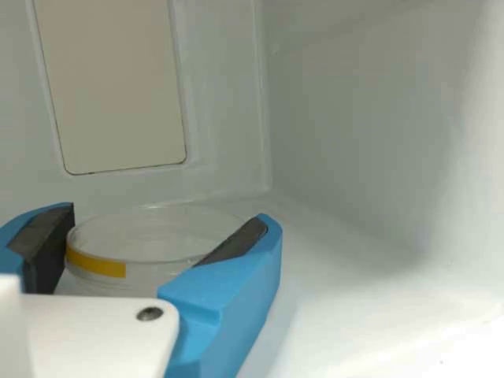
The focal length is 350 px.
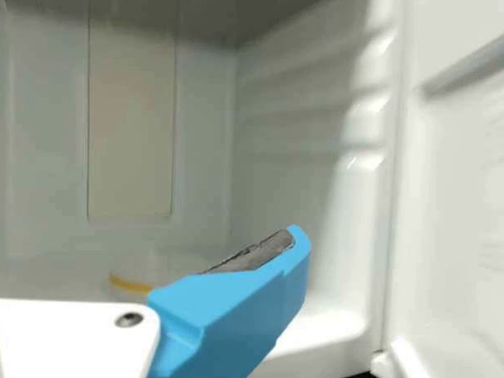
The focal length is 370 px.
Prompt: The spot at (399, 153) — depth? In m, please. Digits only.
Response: 0.270

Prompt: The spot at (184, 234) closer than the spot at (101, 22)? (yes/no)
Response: no

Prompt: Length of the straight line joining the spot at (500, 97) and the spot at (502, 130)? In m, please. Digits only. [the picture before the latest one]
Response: 0.011

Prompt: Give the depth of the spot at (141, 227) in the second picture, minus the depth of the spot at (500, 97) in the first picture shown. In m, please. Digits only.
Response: 0.338

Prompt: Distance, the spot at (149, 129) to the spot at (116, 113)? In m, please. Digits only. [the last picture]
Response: 0.042

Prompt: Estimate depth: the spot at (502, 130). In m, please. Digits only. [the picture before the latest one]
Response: 0.123

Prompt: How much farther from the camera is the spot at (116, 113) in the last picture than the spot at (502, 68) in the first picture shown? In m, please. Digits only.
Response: 0.314

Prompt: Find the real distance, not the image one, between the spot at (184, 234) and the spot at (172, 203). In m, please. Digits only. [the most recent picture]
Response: 0.044

